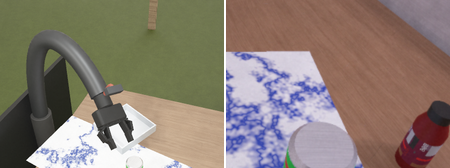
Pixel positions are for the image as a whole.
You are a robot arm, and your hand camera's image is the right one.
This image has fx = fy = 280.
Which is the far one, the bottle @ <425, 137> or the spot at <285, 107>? spot at <285, 107>
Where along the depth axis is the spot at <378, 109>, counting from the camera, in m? 0.458
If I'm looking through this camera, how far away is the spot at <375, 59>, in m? 0.572
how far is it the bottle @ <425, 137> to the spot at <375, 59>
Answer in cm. 26.4
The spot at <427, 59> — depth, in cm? 62.5
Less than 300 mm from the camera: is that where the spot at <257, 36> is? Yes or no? No
